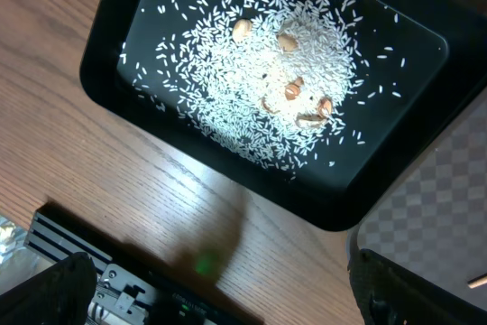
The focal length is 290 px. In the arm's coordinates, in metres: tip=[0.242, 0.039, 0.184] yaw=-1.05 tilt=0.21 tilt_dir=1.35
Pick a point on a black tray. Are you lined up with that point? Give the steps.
Black tray: pixel (445, 37)
Spot straight below the gripper: (250, 136)
Gap right in the image ~ 0.146 m
Gap up in the image ~ 0.087 m
Image right, in the arm's axes = (cos(yaw), sin(yaw)) = (cos(-1.05), sin(-1.05)) = (0.498, -0.867)
Image up, in the arm's axes = (-sin(yaw), cos(yaw)) = (0.867, 0.498)
Move = gap right * image right + gap up * image up = 0.146 * (0.498, -0.867) + 0.087 * (0.867, 0.498) = (0.148, -0.083) m
New position = tip + move = (0.242, 0.039) + (0.148, -0.083) = (0.390, -0.044) m
Distance to move = sqrt(0.148**2 + (-0.083)**2) = 0.170 m
Lined up (within 0.02 m)? 0.170 >= 0.02, so no
